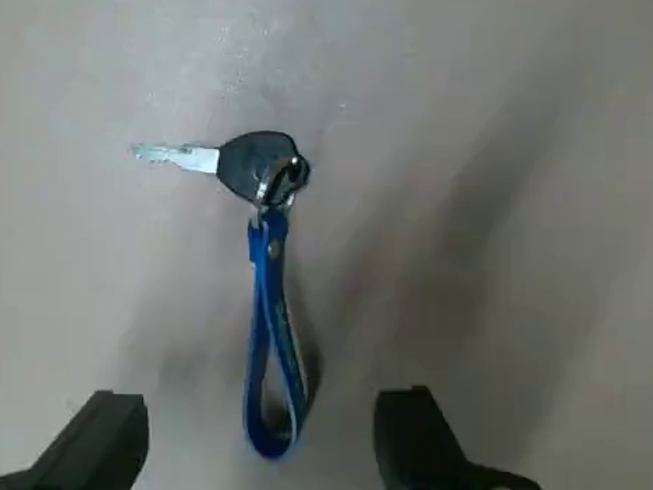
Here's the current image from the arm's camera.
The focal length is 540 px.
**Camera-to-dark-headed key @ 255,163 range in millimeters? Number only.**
201

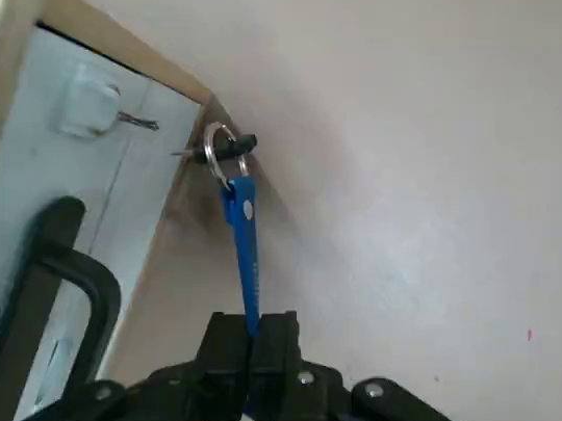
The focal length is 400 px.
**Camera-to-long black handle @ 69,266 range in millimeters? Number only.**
147

